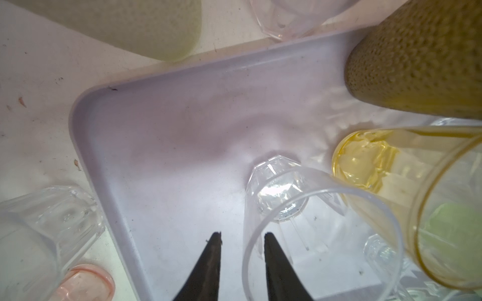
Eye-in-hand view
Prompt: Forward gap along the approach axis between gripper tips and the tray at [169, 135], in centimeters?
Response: Estimated 8.1 centimeters.

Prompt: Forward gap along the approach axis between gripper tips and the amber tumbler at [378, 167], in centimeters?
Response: Estimated 3.2 centimeters.

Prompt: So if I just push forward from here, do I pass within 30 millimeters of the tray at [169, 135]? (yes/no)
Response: No.

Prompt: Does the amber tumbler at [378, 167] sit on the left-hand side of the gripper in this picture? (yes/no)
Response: No.

